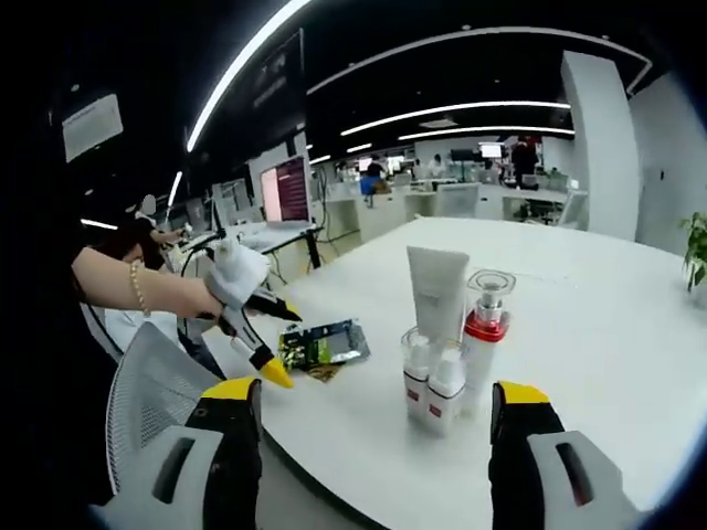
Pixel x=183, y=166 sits 118.5 centimeters from the camera.
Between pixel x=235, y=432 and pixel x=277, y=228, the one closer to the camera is pixel x=235, y=432.
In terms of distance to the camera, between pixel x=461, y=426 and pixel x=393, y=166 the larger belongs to pixel x=393, y=166.
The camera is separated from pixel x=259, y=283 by 27.8 centimeters.
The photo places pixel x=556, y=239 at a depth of 67.1 centimeters.
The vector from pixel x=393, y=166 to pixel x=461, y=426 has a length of 564.4 centimeters.
